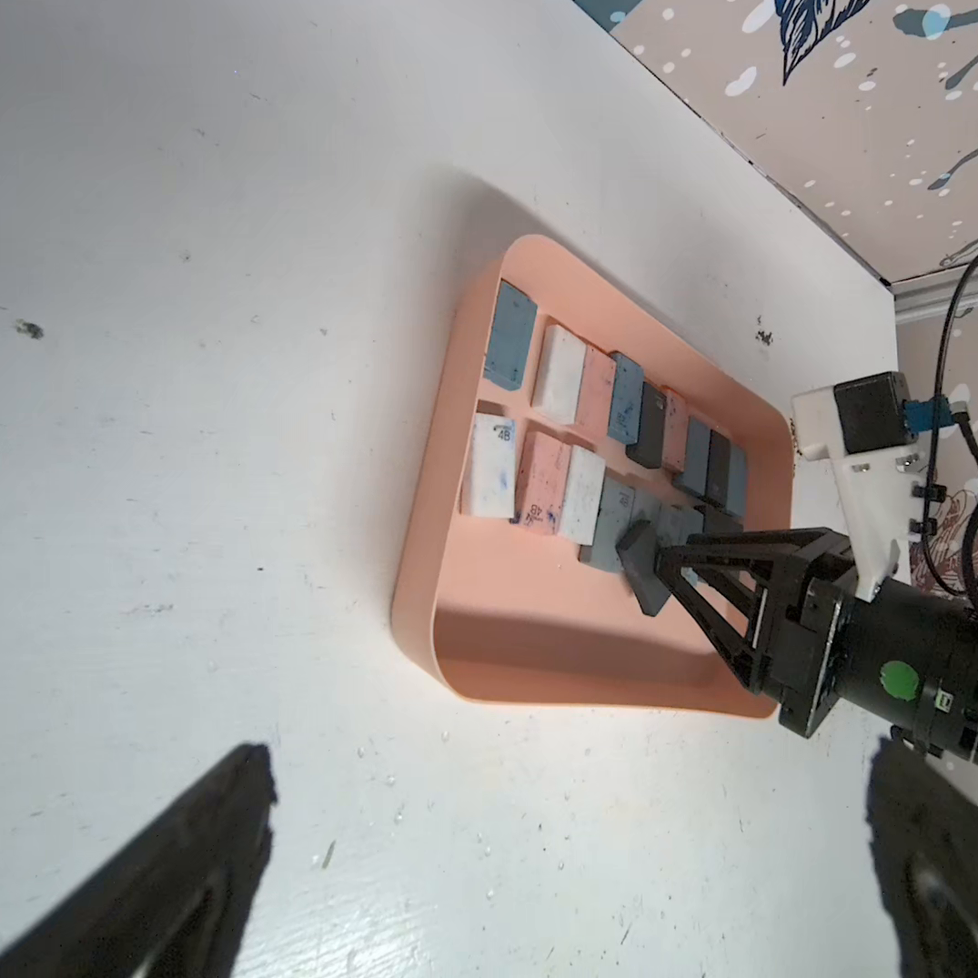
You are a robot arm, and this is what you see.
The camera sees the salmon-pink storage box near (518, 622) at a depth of 29 centimeters.
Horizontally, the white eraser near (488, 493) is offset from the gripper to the left.
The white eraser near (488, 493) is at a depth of 28 centimeters.
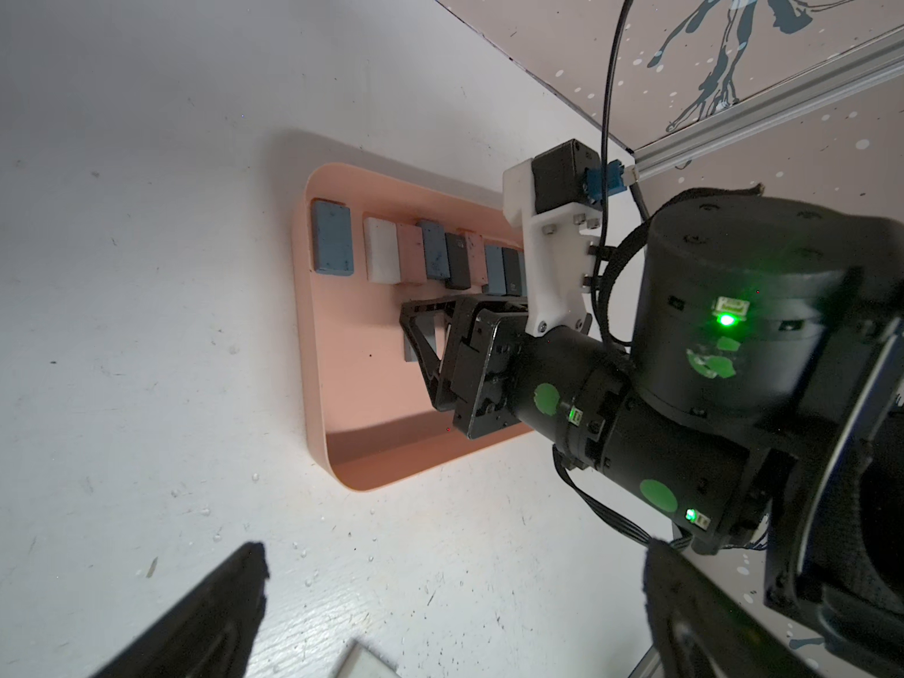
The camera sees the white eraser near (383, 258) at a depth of 29 centimeters.
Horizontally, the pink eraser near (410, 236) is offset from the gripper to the left.
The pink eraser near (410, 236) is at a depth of 31 centimeters.
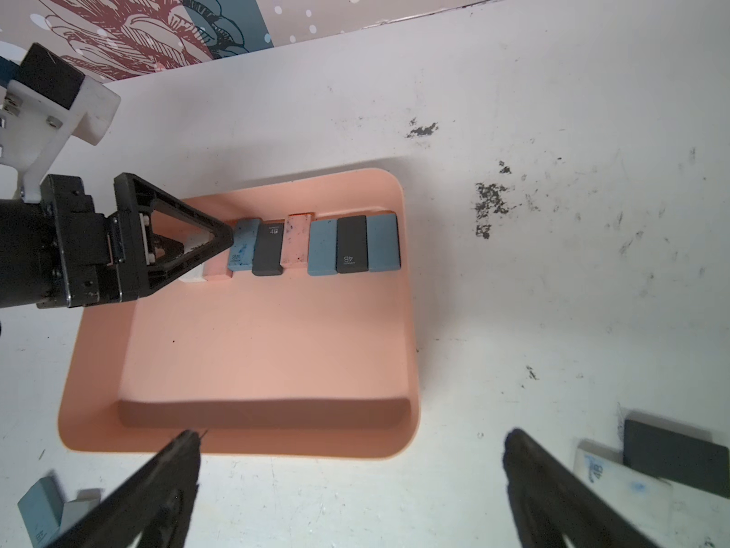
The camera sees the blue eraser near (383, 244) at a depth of 25 centimeters.
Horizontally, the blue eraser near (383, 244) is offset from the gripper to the right.
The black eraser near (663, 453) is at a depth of 18 centimeters.
